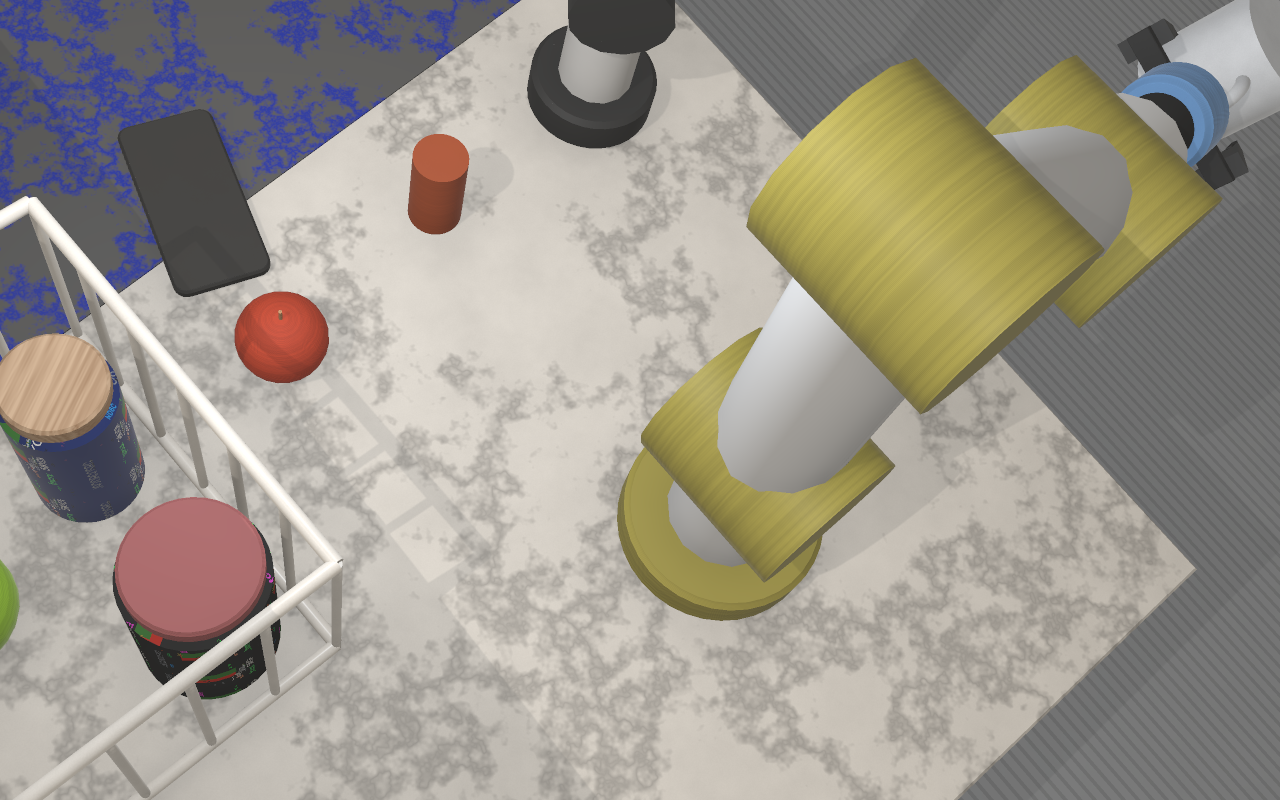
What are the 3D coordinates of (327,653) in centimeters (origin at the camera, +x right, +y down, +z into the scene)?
(-20.1, 16.3, 95.0)

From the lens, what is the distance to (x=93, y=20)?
111.1cm

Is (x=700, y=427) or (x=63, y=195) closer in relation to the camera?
(x=700, y=427)

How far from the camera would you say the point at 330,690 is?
0.951 m

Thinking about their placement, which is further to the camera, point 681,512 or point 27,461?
point 681,512

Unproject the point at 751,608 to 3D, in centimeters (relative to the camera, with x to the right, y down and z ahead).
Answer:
(7.5, 14.1, 99.4)

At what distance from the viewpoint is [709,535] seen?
960 millimetres

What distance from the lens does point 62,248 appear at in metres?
0.836

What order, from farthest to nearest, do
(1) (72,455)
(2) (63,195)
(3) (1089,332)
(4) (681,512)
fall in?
(3) (1089,332), (2) (63,195), (4) (681,512), (1) (72,455)

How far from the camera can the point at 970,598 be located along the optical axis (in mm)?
1061

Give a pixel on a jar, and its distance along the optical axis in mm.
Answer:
(70, 427), 830 mm

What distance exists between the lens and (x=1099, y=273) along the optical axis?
819 millimetres

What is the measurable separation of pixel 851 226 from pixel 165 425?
0.564 meters

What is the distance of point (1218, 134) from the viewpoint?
966 millimetres

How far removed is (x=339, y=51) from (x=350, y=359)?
0.262 m

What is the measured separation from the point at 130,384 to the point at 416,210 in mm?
235

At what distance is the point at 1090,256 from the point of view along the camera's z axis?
61.9 centimetres

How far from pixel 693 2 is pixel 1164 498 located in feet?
3.346
